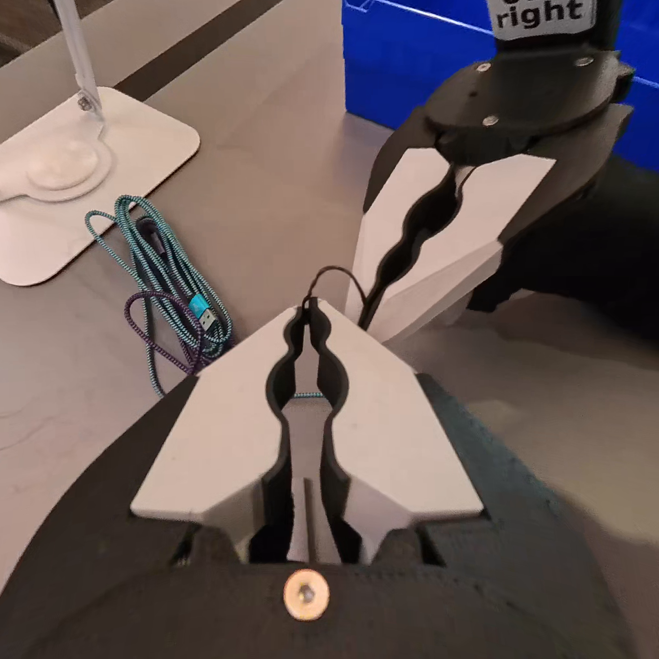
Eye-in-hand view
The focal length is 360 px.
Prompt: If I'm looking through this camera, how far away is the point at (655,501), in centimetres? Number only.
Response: 23.5

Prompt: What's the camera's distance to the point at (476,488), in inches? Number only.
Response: 2.7

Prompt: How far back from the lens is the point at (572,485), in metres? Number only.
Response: 0.237

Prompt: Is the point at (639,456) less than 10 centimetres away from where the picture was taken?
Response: no

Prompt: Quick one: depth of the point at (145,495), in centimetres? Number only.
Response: 6.3

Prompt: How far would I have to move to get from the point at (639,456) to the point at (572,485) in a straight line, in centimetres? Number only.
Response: 5.1

